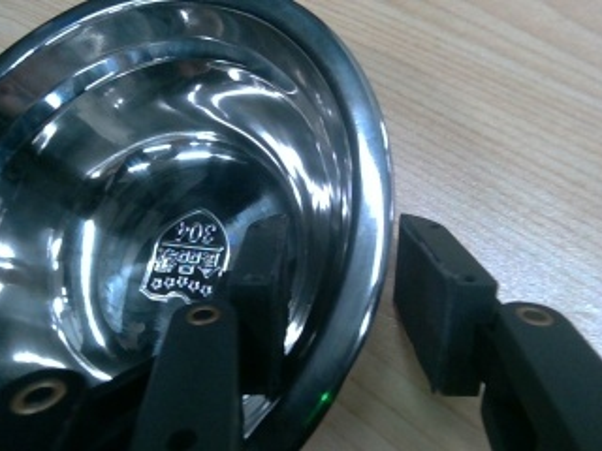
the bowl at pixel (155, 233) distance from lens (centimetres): 12
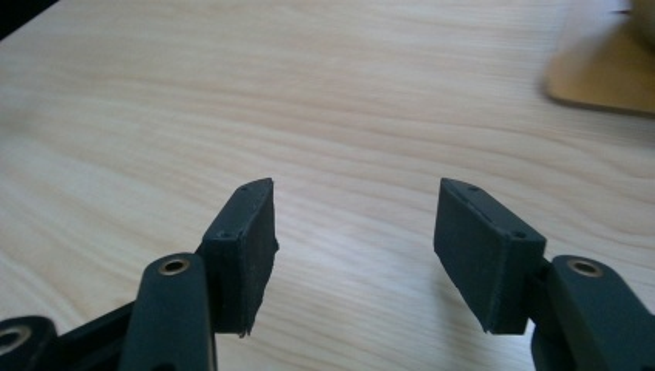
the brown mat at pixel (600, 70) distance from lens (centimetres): 15
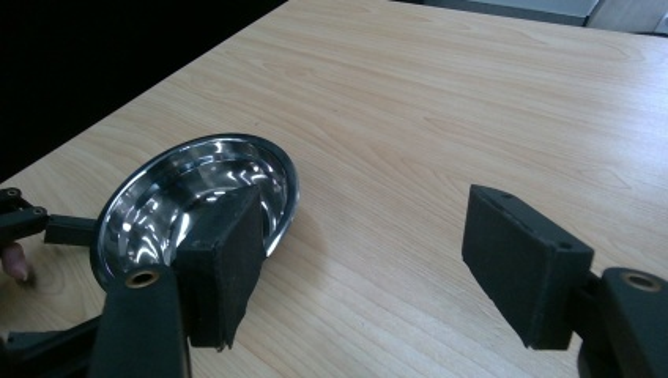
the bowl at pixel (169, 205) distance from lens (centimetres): 26
